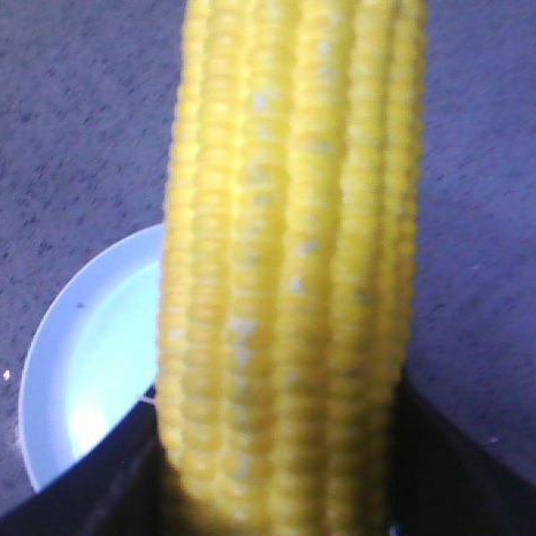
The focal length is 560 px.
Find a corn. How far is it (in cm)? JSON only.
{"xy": [288, 276], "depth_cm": 8.2}
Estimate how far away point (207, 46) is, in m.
0.09
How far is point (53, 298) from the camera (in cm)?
32.0
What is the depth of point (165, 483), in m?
0.08
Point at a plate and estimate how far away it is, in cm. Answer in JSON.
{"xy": [91, 359], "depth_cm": 30.3}
